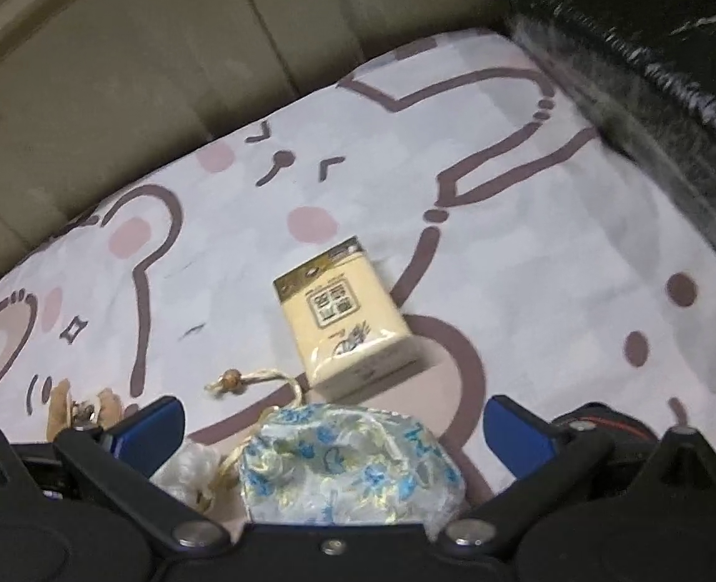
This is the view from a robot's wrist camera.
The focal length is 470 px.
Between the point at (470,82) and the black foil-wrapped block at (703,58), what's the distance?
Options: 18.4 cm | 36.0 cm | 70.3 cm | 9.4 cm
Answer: 18.4 cm
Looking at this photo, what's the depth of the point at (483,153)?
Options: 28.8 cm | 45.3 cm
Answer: 28.8 cm
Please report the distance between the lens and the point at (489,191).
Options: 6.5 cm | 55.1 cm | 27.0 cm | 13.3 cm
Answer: 27.0 cm
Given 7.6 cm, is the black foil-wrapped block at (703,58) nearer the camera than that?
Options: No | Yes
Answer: No
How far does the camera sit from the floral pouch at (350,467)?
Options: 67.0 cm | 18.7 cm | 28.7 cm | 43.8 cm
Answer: 18.7 cm
